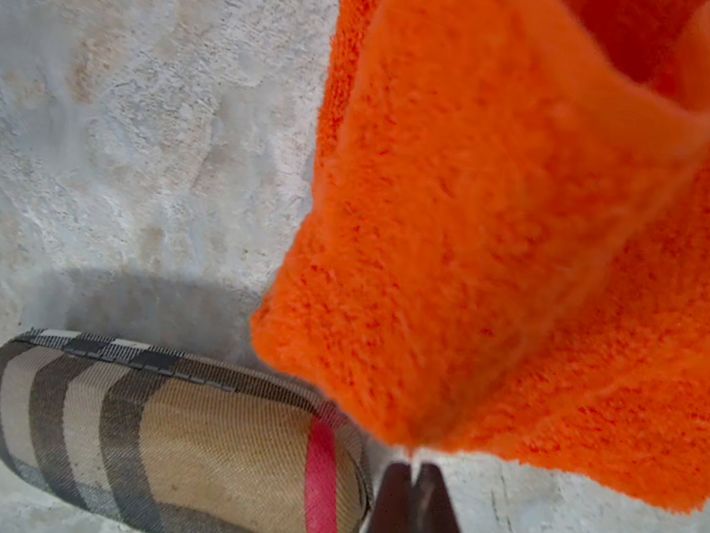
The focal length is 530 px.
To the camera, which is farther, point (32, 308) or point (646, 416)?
point (32, 308)

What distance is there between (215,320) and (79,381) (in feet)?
0.157

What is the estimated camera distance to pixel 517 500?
19.5cm

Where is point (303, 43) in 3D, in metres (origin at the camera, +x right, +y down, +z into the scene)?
(-0.016, -0.068, 0.168)

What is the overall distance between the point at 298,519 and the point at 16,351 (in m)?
0.128

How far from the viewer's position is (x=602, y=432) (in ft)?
0.426

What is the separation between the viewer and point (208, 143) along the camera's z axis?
0.195m

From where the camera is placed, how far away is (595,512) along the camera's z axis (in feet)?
0.605

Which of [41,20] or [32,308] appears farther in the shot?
[32,308]

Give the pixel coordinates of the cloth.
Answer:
[556,177]

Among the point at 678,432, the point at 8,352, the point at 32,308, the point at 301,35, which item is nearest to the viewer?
the point at 678,432

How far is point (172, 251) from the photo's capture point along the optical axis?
0.218m

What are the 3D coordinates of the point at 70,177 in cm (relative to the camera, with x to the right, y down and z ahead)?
(-11.2, -3.5, 22.6)

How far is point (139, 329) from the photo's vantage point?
0.784 feet

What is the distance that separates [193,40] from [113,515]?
16.7 centimetres

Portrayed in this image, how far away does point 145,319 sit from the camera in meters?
0.236

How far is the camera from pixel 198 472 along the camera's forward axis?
7.63 inches

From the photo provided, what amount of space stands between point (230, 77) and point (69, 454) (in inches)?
5.49

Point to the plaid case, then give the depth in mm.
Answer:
(178, 447), 193 mm
